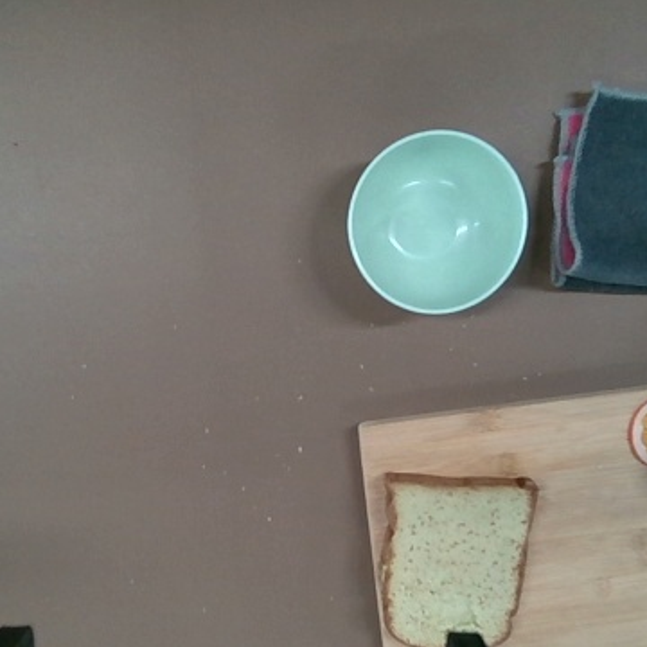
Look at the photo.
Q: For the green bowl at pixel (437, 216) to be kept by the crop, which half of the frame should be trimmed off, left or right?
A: left
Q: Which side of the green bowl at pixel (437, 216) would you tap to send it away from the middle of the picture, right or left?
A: left
